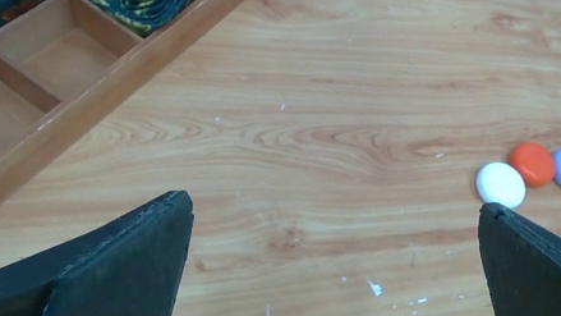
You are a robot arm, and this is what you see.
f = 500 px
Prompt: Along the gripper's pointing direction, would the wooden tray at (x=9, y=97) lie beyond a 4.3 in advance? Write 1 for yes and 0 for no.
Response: 1

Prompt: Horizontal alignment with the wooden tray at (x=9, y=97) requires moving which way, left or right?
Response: Left

